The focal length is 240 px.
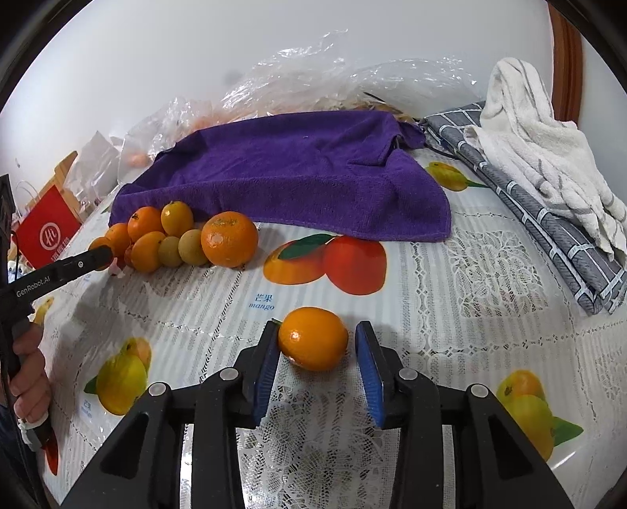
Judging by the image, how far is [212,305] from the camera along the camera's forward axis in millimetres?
150

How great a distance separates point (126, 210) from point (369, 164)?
29.3cm

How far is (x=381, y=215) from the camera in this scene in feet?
0.53

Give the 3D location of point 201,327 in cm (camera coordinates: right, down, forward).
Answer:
(-7.2, 4.6, 13.8)

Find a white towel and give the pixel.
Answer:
(551, 155)

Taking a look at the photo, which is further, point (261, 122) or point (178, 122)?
point (178, 122)

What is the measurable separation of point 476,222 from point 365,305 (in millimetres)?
124

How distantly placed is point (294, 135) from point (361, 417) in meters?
0.35

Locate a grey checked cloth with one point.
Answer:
(551, 234)

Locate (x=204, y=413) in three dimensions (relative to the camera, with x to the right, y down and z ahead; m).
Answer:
(-0.031, 0.045, 0.053)

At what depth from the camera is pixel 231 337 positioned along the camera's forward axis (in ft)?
0.43

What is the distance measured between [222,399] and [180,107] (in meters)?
0.51

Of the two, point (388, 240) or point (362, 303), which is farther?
point (388, 240)

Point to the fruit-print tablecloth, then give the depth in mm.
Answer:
(452,313), 121 mm

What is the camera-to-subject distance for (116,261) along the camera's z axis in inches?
8.03

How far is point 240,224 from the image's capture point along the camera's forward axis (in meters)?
0.16

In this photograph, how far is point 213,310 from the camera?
0.15 m

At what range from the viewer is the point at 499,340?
4.04 inches

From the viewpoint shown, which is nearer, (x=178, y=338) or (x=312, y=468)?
(x=312, y=468)

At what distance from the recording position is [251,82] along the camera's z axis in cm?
35.8

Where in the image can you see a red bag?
[45, 230]
